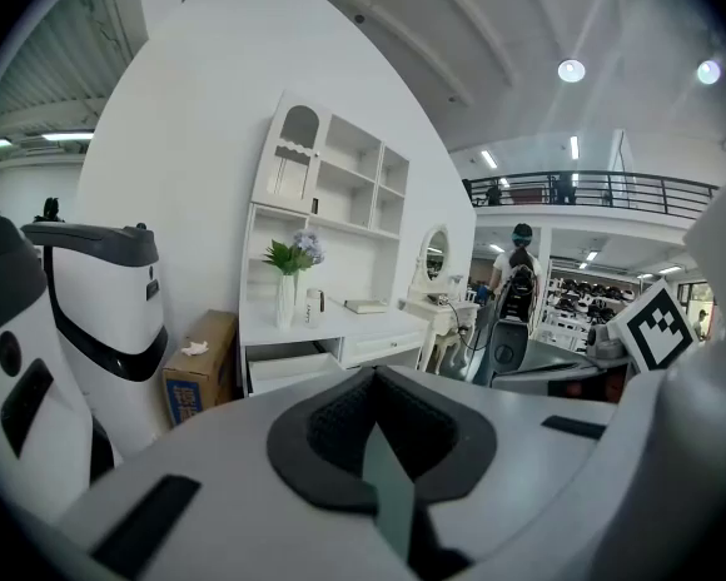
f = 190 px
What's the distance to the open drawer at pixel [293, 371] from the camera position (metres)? Approx. 0.72 m
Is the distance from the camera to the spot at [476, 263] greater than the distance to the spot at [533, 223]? Yes
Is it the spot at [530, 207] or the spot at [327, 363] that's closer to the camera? The spot at [327, 363]
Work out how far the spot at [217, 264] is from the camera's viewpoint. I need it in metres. Approx. 0.88 m
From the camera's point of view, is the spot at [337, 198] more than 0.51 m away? Yes
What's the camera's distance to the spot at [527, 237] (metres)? Approx. 1.27 m
